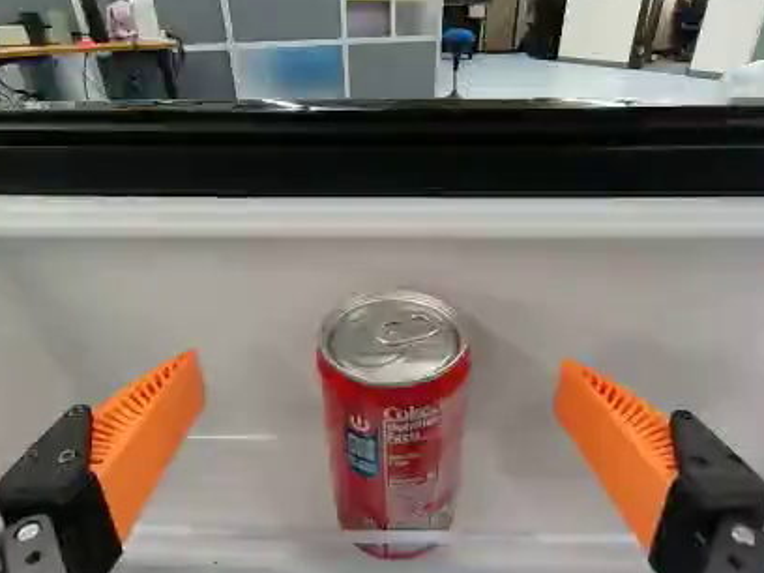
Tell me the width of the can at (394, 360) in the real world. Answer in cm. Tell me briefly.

The can at (394, 360) measures 4.9 cm across.

